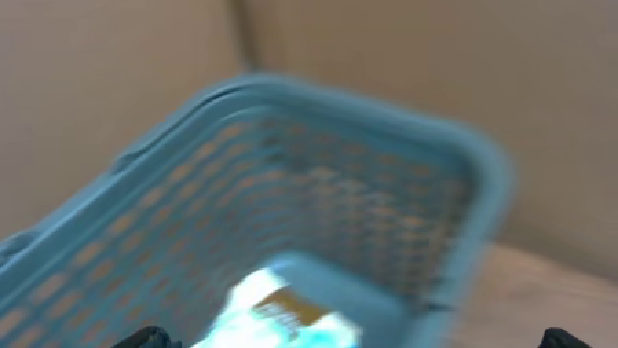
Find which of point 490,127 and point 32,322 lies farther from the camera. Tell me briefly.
Point 490,127 is the farther one.
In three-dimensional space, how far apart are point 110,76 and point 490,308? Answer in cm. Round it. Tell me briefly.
About 54 centimetres apart.
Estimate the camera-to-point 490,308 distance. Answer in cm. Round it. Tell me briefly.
Around 55 centimetres.
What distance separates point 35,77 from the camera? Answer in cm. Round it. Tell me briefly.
I'd estimate 47 centimetres.
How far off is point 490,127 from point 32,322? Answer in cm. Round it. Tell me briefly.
That's roughly 51 centimetres.
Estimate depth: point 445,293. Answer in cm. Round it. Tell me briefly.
Close to 26 centimetres.
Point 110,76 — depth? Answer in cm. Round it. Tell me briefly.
Looks like 54 centimetres.
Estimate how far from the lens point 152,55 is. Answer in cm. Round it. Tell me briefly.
It's about 59 centimetres away.
